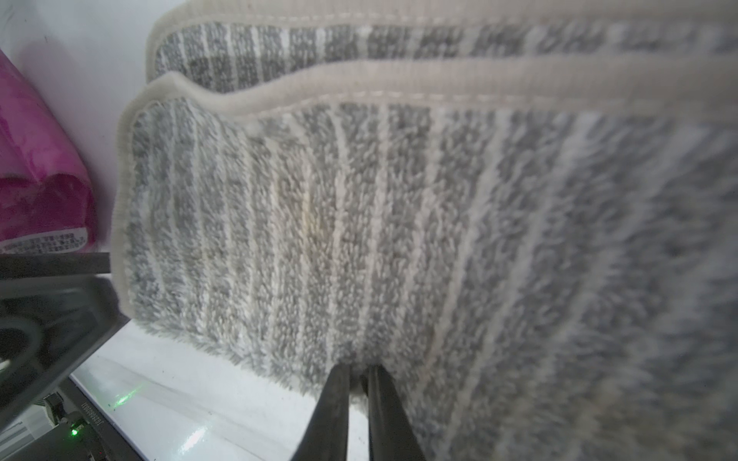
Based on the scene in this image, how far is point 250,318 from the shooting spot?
11.0 centimetres

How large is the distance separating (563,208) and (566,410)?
5.7 cm

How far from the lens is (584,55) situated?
0.175 ft

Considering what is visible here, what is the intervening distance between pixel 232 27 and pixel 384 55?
5.2cm

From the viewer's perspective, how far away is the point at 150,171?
0.106 meters

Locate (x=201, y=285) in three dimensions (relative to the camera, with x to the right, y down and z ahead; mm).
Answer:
(-69, 22, 112)

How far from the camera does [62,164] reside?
0.447 ft

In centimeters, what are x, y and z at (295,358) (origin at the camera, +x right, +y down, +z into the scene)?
(-2.7, 4.9, 10.7)

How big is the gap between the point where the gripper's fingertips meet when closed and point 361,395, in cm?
0.8

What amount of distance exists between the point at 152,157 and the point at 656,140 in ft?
0.505

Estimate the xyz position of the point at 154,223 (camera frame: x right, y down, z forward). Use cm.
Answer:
(-8.7, -0.3, 10.9)

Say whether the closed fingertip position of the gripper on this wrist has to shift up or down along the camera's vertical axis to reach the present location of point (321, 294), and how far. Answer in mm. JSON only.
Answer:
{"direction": "up", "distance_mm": 29}

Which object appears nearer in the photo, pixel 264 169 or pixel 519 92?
pixel 519 92

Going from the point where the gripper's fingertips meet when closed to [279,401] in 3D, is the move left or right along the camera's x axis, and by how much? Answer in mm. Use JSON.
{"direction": "left", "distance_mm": 41}

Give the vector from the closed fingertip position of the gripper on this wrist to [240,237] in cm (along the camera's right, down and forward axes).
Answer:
(-4.6, -4.8, 0.2)

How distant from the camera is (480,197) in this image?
0.068m

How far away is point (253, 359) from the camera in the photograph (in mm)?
115

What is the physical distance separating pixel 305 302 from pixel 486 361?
2.52 inches

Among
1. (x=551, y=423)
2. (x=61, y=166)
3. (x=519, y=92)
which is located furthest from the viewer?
(x=61, y=166)

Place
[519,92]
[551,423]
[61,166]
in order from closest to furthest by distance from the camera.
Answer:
1. [519,92]
2. [551,423]
3. [61,166]

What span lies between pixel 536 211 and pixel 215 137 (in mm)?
102

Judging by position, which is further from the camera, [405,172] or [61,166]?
[61,166]

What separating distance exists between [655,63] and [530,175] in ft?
0.089

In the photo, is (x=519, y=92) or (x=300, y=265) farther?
(x=300, y=265)

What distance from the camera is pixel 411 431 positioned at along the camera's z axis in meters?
0.064

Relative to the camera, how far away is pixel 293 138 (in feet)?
0.257

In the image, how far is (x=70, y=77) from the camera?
13.6 centimetres
